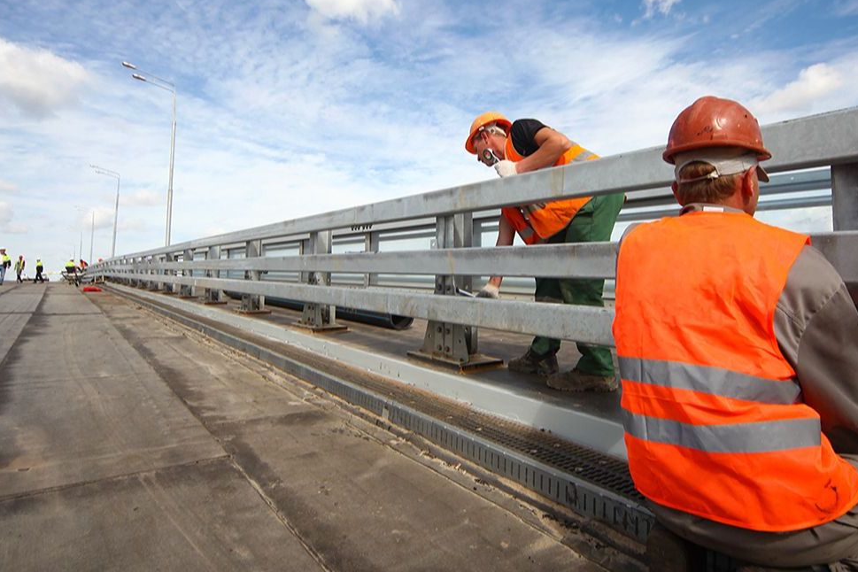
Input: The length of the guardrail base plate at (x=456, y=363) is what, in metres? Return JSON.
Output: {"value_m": 0.48}
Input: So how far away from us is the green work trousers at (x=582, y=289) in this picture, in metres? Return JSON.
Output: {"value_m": 2.81}
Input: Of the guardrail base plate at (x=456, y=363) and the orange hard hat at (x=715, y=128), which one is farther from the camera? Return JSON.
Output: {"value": "guardrail base plate"}
